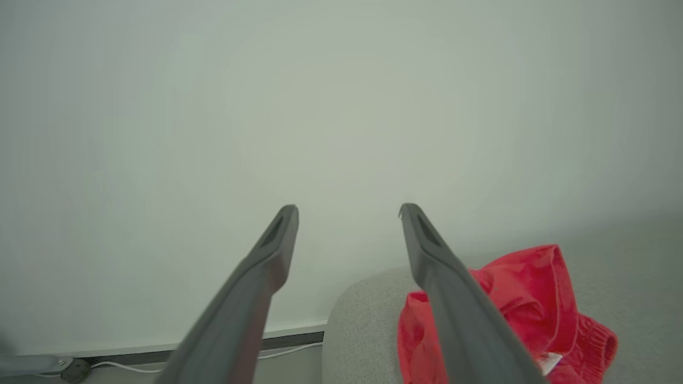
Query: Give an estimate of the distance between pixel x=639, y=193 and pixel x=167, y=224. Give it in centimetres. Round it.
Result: 87 centimetres
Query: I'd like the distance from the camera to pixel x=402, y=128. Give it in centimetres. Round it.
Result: 39 centimetres
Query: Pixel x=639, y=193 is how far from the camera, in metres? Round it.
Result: 0.50 metres
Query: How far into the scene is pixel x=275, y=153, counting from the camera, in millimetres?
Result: 389 millimetres
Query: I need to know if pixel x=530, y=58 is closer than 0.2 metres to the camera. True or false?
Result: false
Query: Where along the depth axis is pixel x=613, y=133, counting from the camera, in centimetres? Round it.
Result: 44 centimetres
